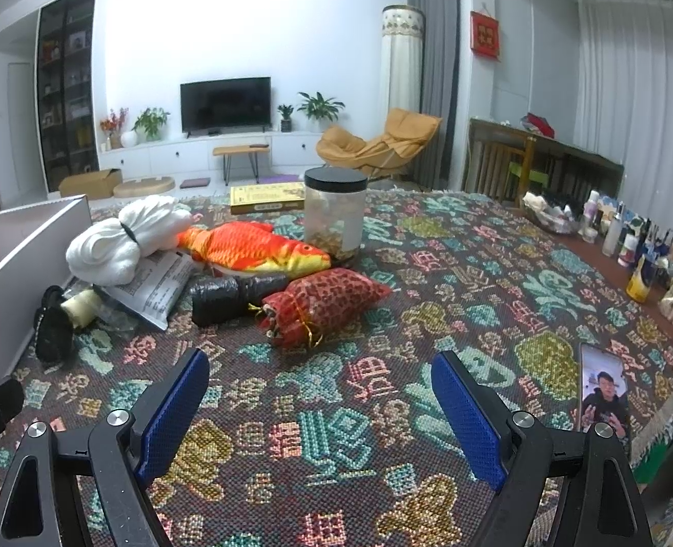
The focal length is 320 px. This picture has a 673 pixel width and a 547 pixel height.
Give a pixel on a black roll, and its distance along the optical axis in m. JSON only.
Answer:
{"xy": [229, 294], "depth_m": 0.303}

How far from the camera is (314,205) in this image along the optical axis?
405mm

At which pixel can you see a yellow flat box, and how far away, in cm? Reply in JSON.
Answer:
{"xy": [265, 197], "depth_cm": 60.8}

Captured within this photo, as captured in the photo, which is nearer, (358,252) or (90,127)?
(358,252)

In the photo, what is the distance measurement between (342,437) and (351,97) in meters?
3.053

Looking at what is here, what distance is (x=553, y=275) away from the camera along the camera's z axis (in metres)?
0.438

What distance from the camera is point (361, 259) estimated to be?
0.449 metres

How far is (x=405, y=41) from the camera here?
86.73 inches

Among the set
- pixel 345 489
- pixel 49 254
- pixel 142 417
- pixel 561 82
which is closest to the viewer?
pixel 142 417

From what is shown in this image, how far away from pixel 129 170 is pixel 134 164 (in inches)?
2.85

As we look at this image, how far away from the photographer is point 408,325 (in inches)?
12.75

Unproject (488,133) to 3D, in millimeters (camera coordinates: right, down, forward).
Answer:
(1203, -1079, 2092)

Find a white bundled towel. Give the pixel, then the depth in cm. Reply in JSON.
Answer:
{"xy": [122, 243], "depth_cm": 27.8}

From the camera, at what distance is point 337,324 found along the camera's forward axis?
0.977 feet

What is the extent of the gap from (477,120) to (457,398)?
2.583 metres

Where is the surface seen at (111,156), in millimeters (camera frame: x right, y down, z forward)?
(-2175, -1144, 2362)

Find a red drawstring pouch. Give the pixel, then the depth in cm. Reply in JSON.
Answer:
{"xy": [327, 304], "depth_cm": 28.7}

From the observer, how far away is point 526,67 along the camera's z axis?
200.7cm

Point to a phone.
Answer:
(604, 397)

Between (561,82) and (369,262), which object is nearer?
(369,262)

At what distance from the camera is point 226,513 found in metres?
0.149

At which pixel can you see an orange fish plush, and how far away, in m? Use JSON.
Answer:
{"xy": [255, 248], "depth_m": 0.361}

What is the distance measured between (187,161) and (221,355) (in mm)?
2854
